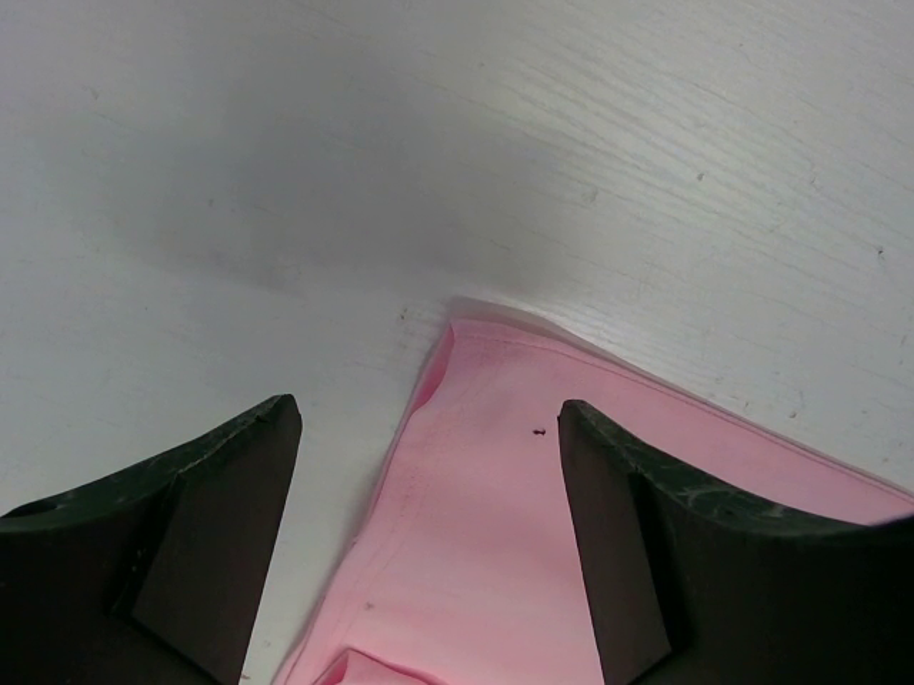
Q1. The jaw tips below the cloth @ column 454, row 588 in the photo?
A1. no

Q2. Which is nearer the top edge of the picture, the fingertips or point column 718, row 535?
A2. the fingertips

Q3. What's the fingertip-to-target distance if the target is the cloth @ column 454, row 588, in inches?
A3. 4.9 in

